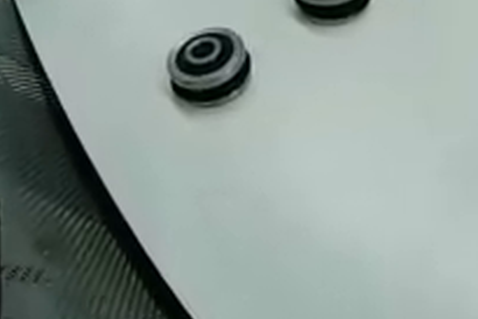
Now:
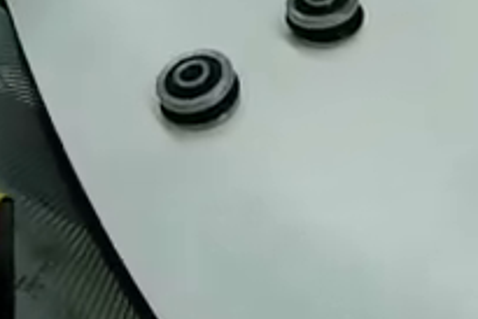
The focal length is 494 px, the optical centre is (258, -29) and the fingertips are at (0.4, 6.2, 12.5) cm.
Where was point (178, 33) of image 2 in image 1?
[186, 13]
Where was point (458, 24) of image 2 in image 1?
[462, 3]
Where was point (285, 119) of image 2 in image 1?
[296, 97]
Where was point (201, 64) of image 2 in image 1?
[213, 41]
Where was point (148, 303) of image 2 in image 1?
[169, 288]
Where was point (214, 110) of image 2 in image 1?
[226, 87]
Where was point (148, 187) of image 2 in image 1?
[161, 166]
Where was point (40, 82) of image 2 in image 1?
[46, 67]
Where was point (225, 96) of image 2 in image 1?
[236, 73]
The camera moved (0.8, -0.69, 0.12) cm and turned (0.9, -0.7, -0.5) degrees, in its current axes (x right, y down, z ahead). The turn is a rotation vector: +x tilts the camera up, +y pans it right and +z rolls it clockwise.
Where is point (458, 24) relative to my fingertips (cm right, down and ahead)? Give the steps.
Same point in image 1: (462, 3)
Lens distortion: too large to triangulate
Depth: about 25.9 cm
Right of the camera: about 11.1 cm
Down from the camera: about 2.9 cm
Offset = (right, down, depth) - fingertips = (11.1, 2.9, 25.9) - (0.4, 6.2, 12.5) = (10.7, -3.3, 13.4) cm
Between the fingers? no
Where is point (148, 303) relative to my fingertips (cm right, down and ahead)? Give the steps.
Same point in image 1: (169, 288)
Lens distortion: too large to triangulate
Depth: about 16.3 cm
Right of the camera: about -4.5 cm
Down from the camera: about 13.4 cm
Offset = (right, down, depth) - fingertips = (-4.5, 13.4, 16.3) - (0.4, 6.2, 12.5) = (-4.9, 7.2, 3.8) cm
Between the fingers? no
